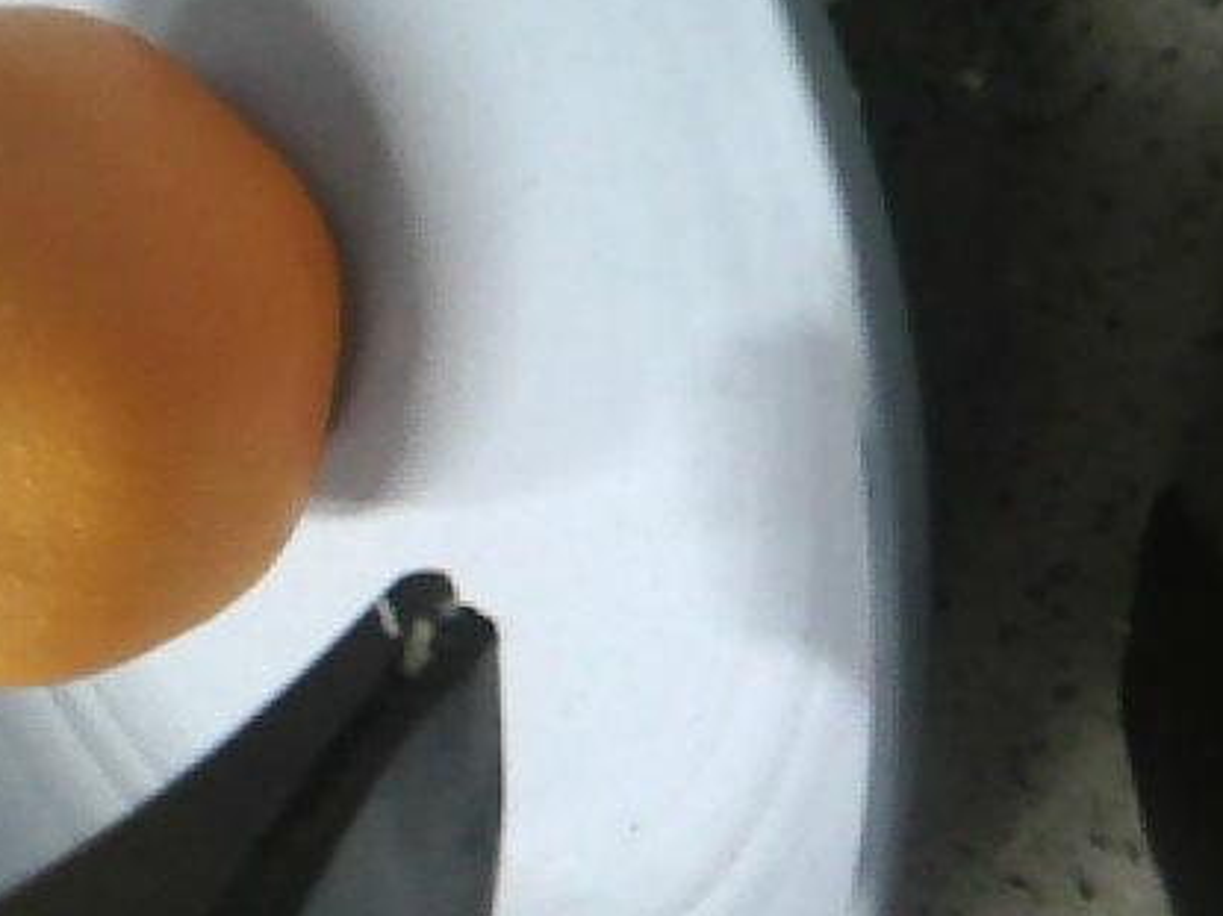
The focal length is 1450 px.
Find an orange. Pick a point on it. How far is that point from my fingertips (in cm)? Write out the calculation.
Where the fingertips would meet: pixel (809, 673), depth ≈ 11.7 cm
Orange: pixel (89, 287), depth ≈ 14.3 cm
Forward = object depth - fingertip depth = 14.3 - 11.7 = 2.6 cm
Right of the fingertips ≈ -7.0 cm
Down from the fingertips ≈ -3.1 cm
Total distance = √(forward² + right² + down²) = √(2.6² + (-7.0)² + (-3.1)²) = 8.1 cm
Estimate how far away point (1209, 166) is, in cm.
11.9
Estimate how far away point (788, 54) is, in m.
0.101
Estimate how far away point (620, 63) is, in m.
0.144
